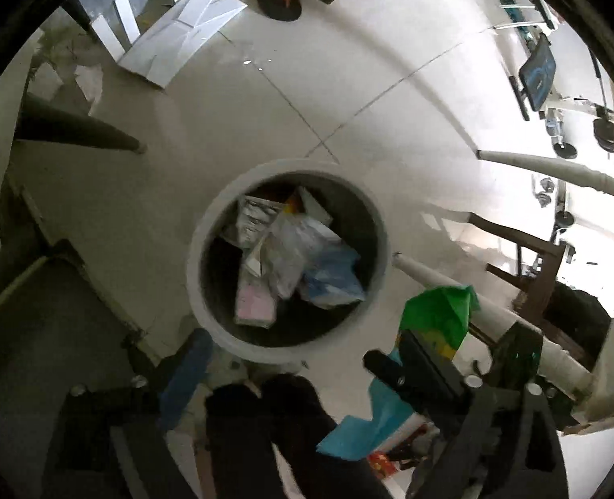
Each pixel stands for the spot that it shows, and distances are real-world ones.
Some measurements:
The distance from the point at [385, 313] to the point at [426, 224] is 295 mm.
Along the camera's viewing axis, the point at [426, 224] is 661 mm out.
The camera depth at the point at [464, 167] is 662 mm.
From the lens, the point at [357, 303] is about 319 mm away.
Checking the point at [278, 202] against the point at [130, 292], the one with less depth is the point at [278, 202].
